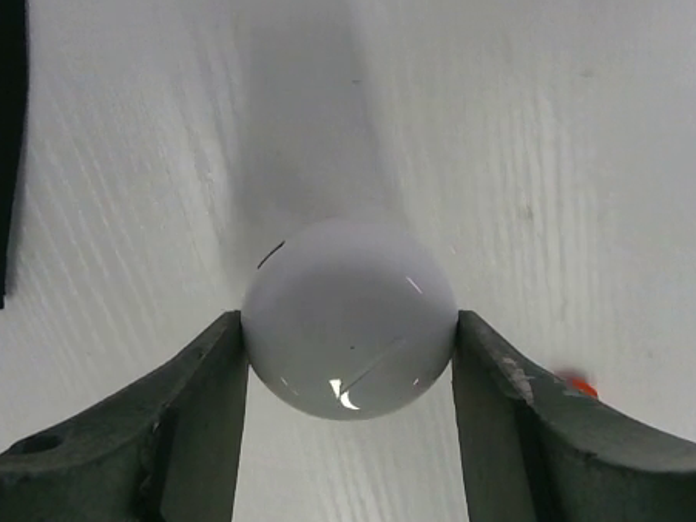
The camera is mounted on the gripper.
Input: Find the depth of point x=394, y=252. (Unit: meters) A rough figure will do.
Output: 0.13 m
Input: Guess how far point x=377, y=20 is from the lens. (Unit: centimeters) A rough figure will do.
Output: 15 cm
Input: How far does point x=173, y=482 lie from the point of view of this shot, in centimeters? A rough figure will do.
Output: 9 cm
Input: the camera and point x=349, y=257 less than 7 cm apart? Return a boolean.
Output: false
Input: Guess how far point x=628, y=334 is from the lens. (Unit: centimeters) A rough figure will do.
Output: 18 cm
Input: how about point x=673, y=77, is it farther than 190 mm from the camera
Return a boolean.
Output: false
